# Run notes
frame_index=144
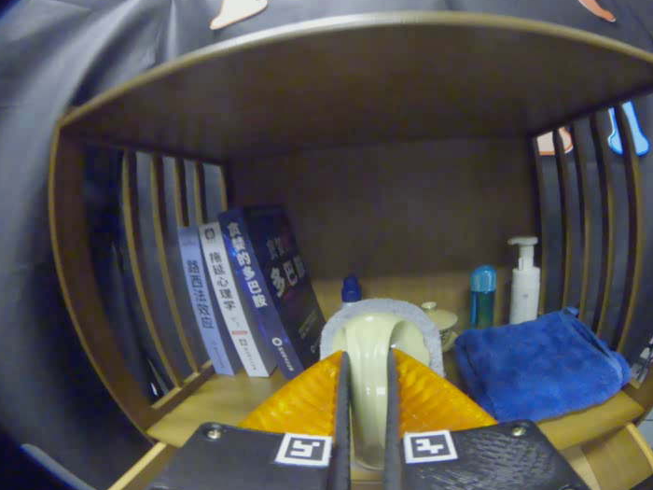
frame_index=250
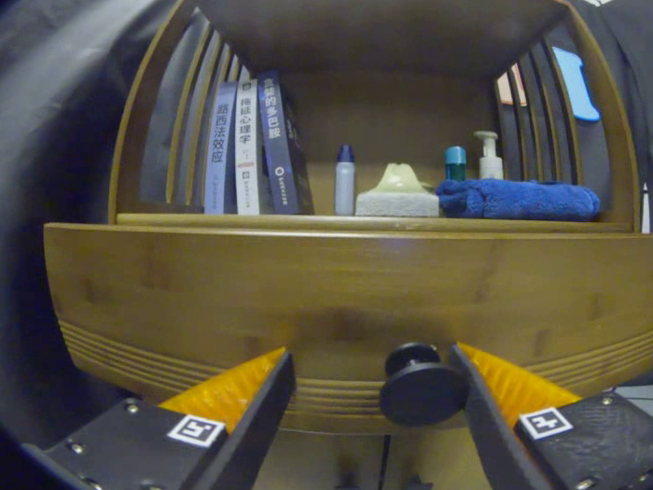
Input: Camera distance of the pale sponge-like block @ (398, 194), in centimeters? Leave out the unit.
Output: 24.0
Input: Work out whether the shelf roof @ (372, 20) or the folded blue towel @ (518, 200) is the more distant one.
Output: shelf roof
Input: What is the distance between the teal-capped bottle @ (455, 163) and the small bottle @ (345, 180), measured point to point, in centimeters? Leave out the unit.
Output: 19.0
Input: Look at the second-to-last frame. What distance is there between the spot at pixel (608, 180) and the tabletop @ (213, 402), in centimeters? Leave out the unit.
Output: 57.2
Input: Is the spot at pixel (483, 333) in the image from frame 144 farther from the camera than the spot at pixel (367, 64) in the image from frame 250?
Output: No
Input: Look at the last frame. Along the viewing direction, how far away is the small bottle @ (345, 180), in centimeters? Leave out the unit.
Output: 48.9
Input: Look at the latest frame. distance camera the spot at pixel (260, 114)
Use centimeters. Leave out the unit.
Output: 43.3
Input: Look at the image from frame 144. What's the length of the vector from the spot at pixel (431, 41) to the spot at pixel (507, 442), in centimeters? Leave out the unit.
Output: 23.9
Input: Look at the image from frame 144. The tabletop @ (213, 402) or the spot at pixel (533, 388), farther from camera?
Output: tabletop @ (213, 402)
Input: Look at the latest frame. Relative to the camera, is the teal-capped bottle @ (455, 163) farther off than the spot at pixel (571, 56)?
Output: No
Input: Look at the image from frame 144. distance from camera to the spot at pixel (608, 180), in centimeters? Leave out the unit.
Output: 22.1
